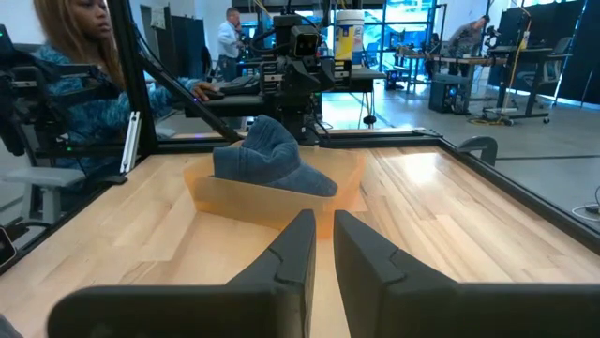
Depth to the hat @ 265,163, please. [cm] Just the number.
45.3
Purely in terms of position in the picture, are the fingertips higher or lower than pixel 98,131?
Lower.
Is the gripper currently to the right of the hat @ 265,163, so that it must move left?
Yep.
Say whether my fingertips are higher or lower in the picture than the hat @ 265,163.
Lower.
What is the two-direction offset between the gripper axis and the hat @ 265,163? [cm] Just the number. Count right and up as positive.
-6.2, -9.4
